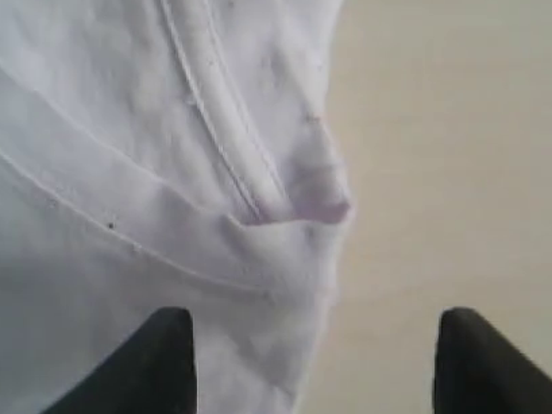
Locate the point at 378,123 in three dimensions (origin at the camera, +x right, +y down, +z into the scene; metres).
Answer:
(0.025, -0.020, 0.157)

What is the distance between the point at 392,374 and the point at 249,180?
0.06 m

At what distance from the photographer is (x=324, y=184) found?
0.16 m

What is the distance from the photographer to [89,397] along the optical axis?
0.09 meters

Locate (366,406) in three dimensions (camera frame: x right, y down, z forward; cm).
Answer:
(2.4, 5.2, 17.5)

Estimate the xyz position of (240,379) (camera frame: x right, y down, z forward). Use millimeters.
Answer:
(-9, 44, 174)

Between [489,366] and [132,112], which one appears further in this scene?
[132,112]

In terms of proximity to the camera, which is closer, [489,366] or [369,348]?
[489,366]

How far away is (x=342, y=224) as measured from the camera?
6.44 inches

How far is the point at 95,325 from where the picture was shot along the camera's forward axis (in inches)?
6.95

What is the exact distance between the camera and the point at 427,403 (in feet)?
0.57

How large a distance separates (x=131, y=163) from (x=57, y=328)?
49mm

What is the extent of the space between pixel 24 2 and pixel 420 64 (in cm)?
9.4

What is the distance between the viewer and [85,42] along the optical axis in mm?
160

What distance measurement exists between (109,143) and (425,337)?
0.09 meters

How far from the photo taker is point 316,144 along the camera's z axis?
16.0cm

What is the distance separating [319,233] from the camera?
6.39 inches

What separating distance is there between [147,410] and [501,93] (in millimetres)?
107

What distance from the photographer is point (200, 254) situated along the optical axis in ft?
0.55

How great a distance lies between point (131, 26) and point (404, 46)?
2.54 inches
